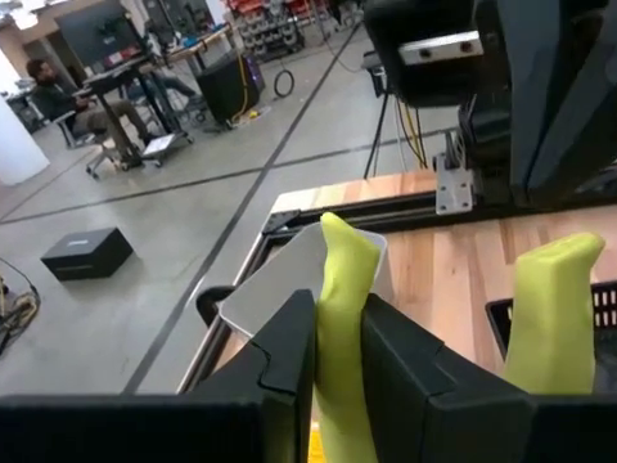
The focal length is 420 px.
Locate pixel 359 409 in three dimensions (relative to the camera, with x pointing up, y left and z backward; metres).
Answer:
(-0.040, -0.011, -0.092)

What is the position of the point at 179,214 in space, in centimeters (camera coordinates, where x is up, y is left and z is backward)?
(12.8, 96.4, -306.8)

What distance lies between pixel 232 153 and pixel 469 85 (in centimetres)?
363.4

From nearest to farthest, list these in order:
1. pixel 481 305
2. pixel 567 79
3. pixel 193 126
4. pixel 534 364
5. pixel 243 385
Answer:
pixel 243 385, pixel 534 364, pixel 567 79, pixel 481 305, pixel 193 126

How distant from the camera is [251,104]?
447.0cm

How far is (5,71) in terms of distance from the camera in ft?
15.91

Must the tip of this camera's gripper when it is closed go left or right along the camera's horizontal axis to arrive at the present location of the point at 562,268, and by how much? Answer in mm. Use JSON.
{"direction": "right", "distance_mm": 49}

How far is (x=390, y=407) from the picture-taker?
0.08 meters

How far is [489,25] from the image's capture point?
155 millimetres

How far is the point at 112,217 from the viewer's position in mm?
3394

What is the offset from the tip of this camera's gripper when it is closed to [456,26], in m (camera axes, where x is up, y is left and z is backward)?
(0.112, -0.060, -0.079)

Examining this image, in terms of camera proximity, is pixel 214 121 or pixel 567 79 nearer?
pixel 567 79

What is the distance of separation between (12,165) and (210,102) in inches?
100.19

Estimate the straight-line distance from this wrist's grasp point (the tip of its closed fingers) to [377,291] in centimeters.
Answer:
37.3

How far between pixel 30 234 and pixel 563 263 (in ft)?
14.45

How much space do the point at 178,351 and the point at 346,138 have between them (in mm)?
1971

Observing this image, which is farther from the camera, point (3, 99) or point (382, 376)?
point (3, 99)

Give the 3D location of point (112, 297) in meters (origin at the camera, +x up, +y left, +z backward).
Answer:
(-0.396, 1.174, -2.439)

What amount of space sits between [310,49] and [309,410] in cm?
595.2

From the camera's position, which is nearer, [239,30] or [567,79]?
[567,79]

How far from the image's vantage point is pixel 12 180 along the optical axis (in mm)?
5104

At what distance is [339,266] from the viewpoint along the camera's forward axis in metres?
0.10

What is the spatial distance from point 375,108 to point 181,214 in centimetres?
175.1

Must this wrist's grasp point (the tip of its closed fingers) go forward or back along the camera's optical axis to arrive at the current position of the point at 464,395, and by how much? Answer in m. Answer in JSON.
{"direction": "back", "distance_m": 0.051}

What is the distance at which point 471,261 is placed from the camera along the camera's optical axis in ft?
1.78

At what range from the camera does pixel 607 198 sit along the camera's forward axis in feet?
1.76

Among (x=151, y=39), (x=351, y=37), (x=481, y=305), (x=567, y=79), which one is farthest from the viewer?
(x=351, y=37)
